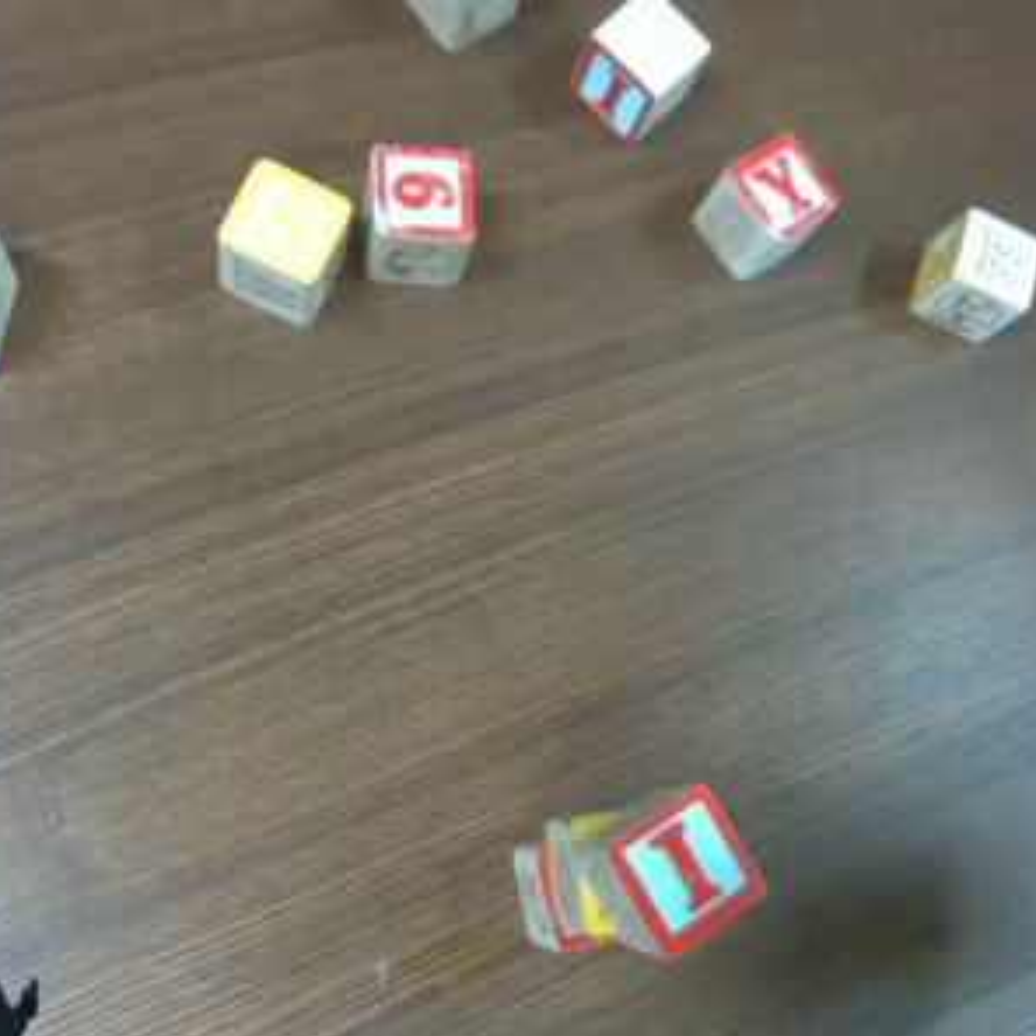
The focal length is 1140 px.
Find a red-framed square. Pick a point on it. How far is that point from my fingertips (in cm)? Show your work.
Where the fingertips would meet: at (563, 1034), depth ≈ 9.5 cm
Red-framed square: at (379, 152), depth ≈ 33.6 cm
Ahead = object depth - fingertip depth = 33.6 - 9.5 = 24.1 cm
Right of the fingertips ≈ -5.7 cm
Down from the fingertips ≈ -17.6 cm
Total distance = √(ahead² + right² + down²) = √(24.1² + (-5.7)² + (-17.6)²) = 30.4 cm
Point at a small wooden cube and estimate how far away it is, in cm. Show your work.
Location: (985, 257)
Opposite edges: (926, 252), (1031, 300)
Size in pixels = √((1031 - 926)² + (300 - 252)²) = 115 px
True size ≈ 4.0 cm
Depth = focal length · true size / size in pixels = 1140 · 4.0 / 115 = 39.7 cm
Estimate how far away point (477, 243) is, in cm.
37.4
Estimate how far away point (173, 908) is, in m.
0.314
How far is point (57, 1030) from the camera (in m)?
0.301
